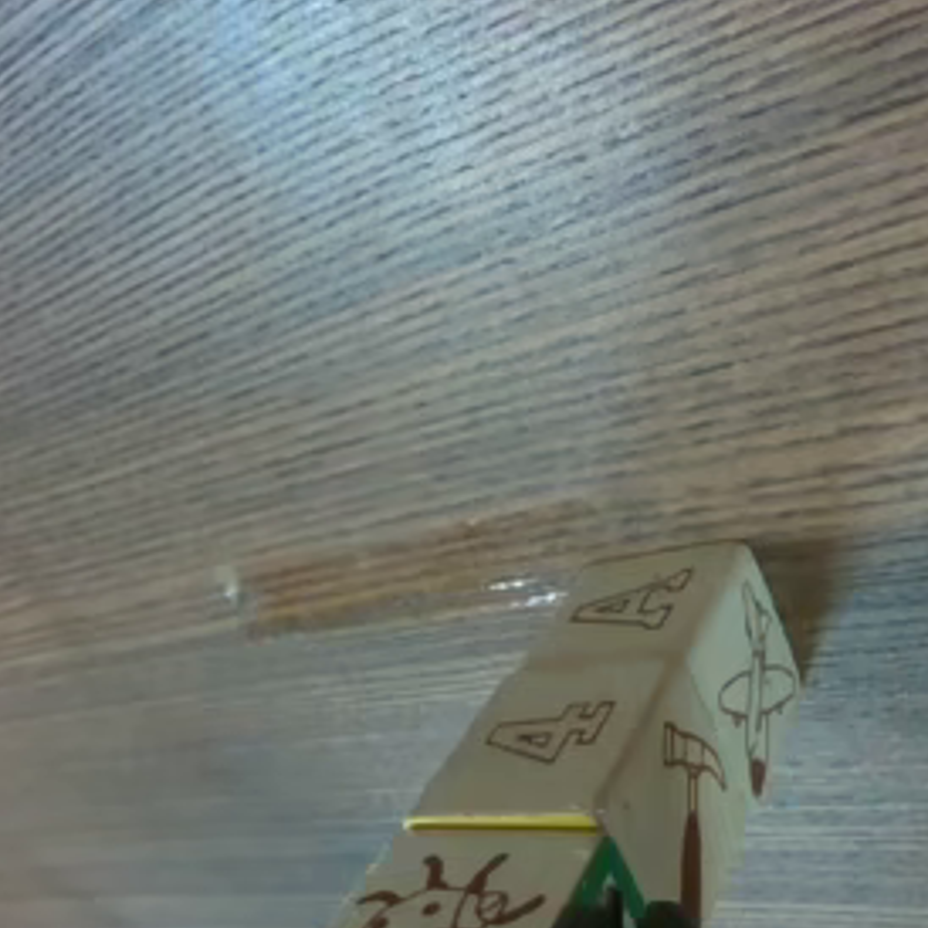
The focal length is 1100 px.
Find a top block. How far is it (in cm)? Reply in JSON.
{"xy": [662, 604], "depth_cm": 16.0}
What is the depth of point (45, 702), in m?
0.275
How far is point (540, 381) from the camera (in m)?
0.168
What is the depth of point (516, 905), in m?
0.116
